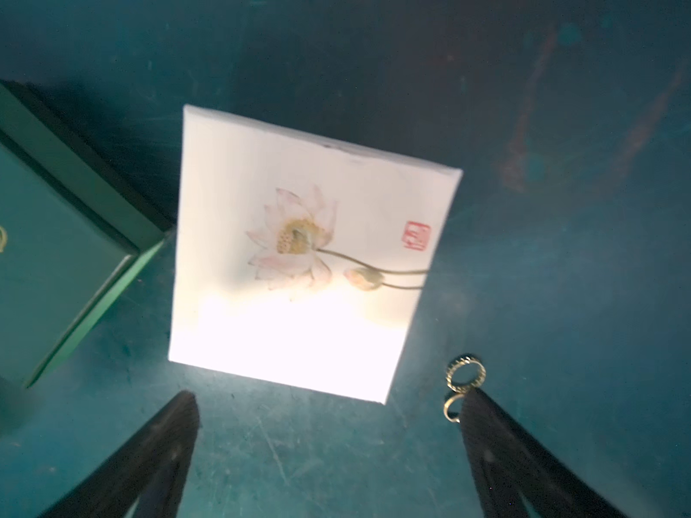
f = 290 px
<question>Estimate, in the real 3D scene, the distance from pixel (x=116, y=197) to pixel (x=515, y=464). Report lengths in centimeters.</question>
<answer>14.9 centimeters or so.</answer>
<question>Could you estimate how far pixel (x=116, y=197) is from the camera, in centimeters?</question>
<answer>The camera is 10.5 centimeters from pixel (x=116, y=197).</answer>
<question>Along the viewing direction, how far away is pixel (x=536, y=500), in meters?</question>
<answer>0.069 meters.</answer>
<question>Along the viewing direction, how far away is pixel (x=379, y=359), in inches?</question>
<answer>It's roughly 4.4 inches from the lens.</answer>
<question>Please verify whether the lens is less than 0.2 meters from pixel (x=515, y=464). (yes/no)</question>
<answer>Yes.</answer>
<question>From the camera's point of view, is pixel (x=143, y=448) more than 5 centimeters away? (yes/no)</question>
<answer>Yes.</answer>
